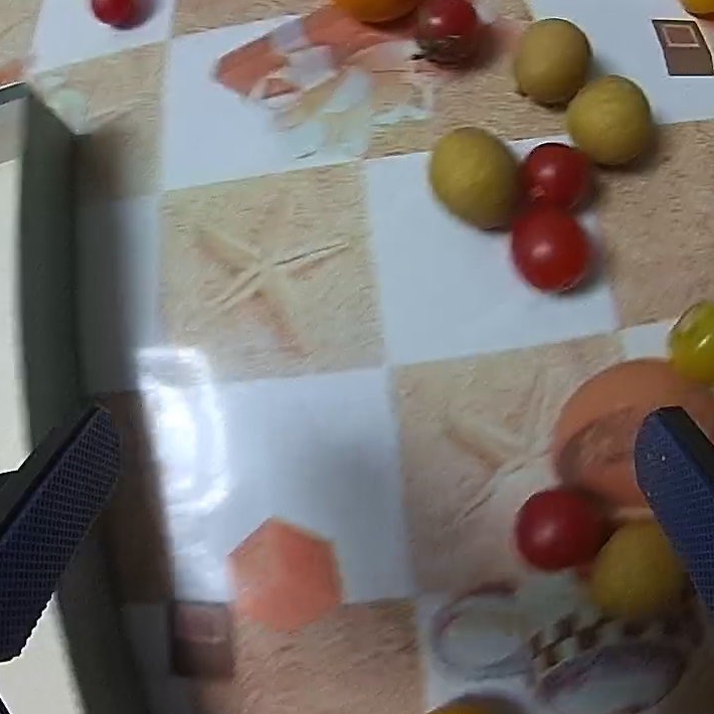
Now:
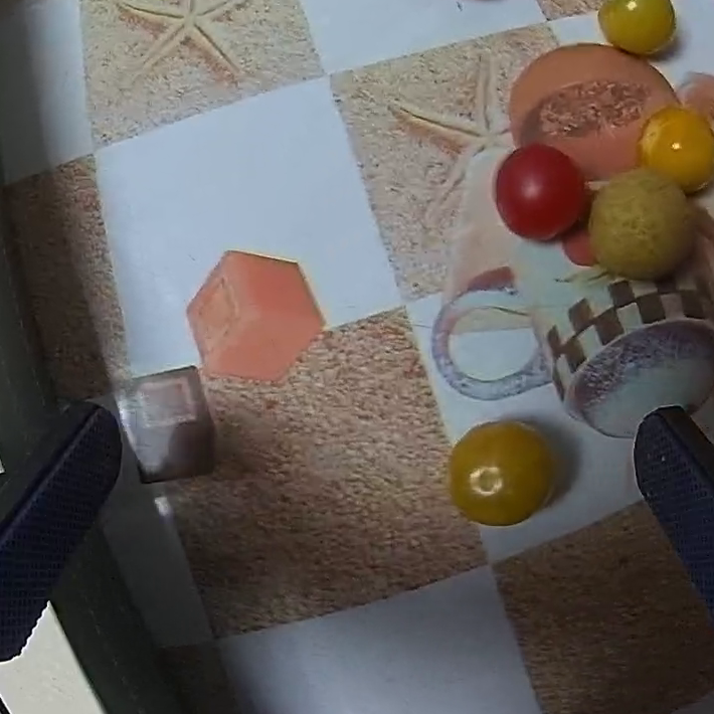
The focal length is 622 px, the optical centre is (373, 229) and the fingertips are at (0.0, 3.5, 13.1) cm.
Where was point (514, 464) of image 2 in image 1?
out of view
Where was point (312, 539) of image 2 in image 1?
out of view
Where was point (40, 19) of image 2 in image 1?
[122, 222]
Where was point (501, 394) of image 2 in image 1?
[481, 676]
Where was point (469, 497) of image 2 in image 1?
out of view
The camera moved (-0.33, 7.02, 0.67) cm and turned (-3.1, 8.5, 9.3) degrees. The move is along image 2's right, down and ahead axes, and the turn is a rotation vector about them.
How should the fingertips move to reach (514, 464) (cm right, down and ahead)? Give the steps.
In image 1: out of view, so can't triangulate
Depth by eye ≈ 11.4 cm
Right of the camera ≈ 2.8 cm
Down from the camera ≈ 4.6 cm
From the fingertips = (right, down, depth) - fingertips = (2.8, 4.6, 11.4) - (0.0, 3.5, 13.1) = (2.8, 1.1, -1.7) cm
If I closed now, would that point be between the fingertips? maybe
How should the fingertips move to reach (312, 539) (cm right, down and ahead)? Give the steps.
In image 1: out of view, so can't triangulate
Depth by eye ≈ 12.6 cm
Right of the camera ≈ -1.4 cm
Down from the camera ≈ 6.9 cm
From the fingertips = (right, down, depth) - fingertips = (-1.4, 6.9, 12.6) - (0.0, 3.5, 13.1) = (-1.4, 3.4, -0.5) cm
If I closed now, would that point be between the fingertips? no
